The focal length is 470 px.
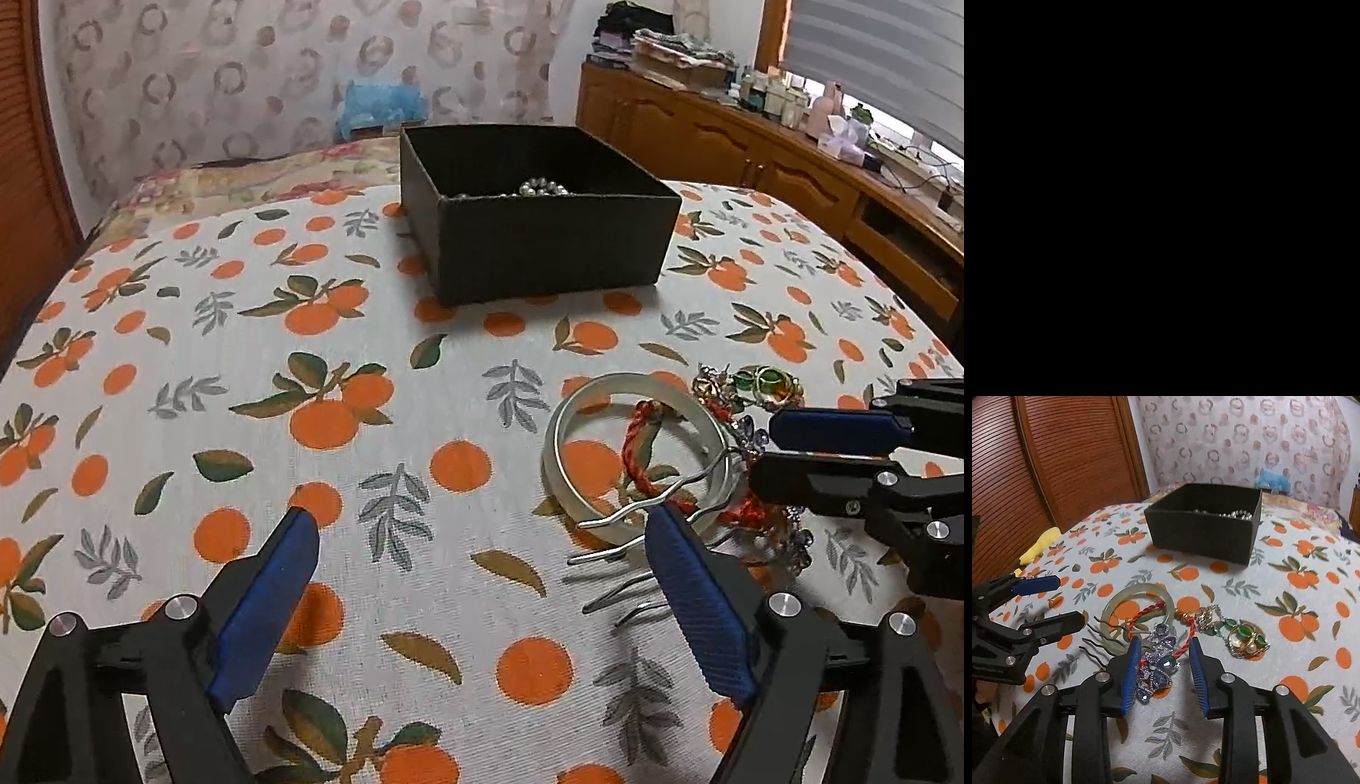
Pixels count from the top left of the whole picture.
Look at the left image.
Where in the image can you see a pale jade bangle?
[626,453]

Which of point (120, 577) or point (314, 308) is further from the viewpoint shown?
point (314, 308)

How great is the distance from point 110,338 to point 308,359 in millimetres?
131

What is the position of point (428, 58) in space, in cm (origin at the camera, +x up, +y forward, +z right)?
(144.7, 164.8, -23.6)

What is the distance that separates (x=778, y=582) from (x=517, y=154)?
294mm

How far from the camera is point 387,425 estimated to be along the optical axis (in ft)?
0.566

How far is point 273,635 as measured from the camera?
0.083 meters

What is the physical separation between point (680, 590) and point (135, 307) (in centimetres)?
29.3

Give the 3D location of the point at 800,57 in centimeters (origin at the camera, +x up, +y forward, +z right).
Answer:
(135.1, 118.5, 129.1)

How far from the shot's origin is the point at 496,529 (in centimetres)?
14.6

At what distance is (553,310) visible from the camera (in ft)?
0.744

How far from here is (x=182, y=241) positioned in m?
0.266

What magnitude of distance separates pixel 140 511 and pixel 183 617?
0.329 ft

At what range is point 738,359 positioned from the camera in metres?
0.212

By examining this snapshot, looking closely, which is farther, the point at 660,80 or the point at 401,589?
the point at 660,80

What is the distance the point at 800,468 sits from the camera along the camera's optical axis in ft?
0.400

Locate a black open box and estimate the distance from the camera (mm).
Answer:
(545, 224), 202 mm

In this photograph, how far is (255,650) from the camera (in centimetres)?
7.3

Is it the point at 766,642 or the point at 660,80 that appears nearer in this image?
the point at 766,642
